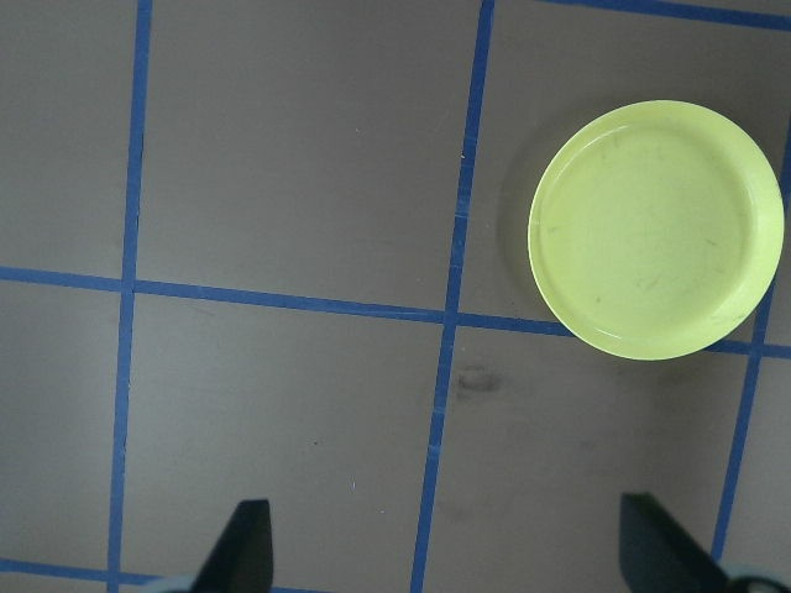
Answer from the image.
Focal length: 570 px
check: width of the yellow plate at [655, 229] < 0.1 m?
No
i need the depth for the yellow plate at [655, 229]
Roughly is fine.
42 cm
